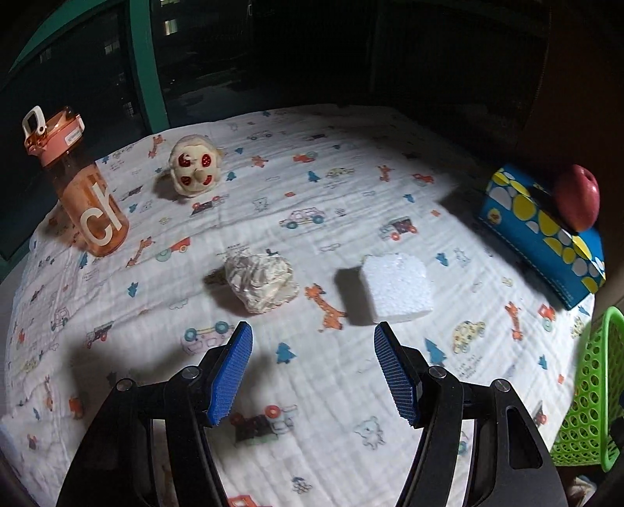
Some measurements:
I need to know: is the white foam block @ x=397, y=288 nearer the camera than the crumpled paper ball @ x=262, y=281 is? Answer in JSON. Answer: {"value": false}
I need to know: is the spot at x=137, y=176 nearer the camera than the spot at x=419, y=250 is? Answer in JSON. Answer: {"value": false}
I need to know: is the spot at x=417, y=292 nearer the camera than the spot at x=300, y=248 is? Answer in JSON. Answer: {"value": true}
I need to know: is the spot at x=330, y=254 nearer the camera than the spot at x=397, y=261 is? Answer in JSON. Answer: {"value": false}
